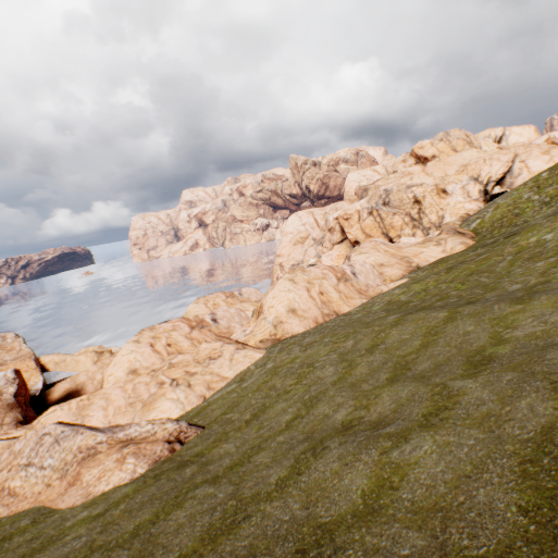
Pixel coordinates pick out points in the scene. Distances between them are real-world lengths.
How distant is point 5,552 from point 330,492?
450 inches

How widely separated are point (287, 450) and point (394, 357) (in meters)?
6.60

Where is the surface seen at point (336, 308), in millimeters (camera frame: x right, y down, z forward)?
(5767, 2811, 34483)

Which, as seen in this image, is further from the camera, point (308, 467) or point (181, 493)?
point (181, 493)

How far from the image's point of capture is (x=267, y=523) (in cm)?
835

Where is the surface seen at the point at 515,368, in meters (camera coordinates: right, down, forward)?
(6.89, 2.57, 10.07)

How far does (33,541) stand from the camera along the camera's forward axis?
41.0 ft

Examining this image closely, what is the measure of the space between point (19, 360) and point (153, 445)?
180ft

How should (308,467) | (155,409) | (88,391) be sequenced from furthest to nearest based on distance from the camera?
(88,391) → (155,409) → (308,467)

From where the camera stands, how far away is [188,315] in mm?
57484

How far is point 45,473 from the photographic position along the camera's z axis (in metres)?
17.2

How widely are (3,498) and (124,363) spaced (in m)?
15.5

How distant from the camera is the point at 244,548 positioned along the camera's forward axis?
7.65 metres

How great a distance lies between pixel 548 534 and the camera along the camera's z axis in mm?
4656

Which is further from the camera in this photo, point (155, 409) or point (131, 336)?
point (131, 336)

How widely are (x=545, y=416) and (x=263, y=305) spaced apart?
29294 mm

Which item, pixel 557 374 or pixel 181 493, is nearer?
pixel 557 374

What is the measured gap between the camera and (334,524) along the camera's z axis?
23.8 feet

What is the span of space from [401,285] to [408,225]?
3515cm

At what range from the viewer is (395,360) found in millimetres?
15507

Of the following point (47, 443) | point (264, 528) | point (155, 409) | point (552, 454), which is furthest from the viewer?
point (155, 409)

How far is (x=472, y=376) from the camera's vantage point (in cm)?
1073

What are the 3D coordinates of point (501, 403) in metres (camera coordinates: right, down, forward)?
(5.44, 2.99, 8.50)
